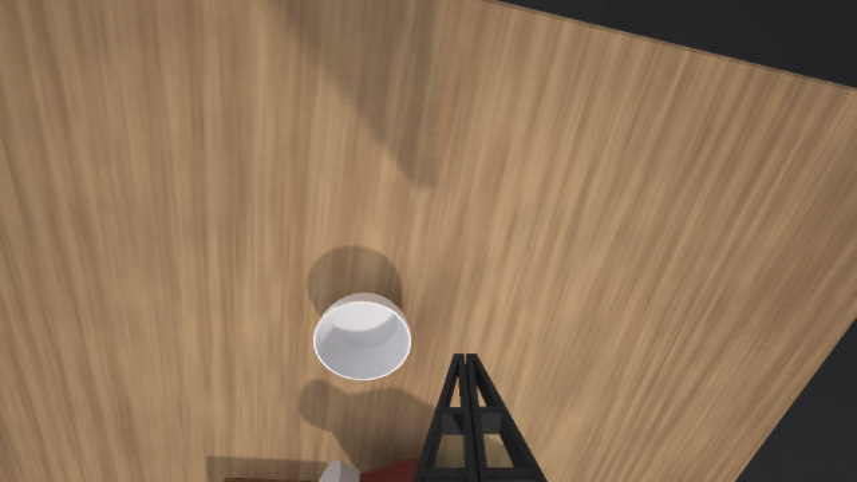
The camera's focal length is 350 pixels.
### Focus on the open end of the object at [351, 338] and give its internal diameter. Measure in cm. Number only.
4.8

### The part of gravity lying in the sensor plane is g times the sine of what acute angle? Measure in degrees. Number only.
23

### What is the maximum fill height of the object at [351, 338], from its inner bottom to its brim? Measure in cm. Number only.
1.8

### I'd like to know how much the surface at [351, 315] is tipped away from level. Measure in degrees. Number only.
0

